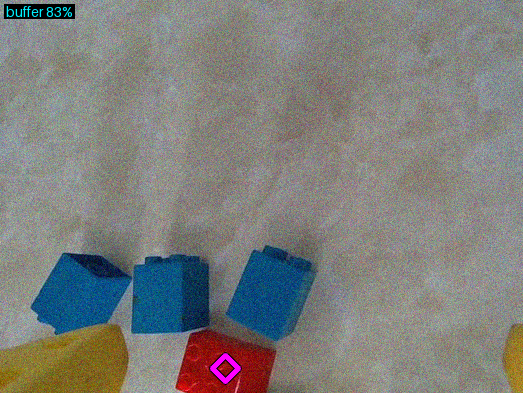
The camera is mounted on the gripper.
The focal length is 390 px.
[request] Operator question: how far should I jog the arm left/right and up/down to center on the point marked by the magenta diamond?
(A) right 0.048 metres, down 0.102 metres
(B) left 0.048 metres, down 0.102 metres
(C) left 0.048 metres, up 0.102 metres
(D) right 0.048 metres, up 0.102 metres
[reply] B
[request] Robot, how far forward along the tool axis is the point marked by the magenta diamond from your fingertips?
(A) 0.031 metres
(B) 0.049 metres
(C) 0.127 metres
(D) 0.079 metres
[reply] D
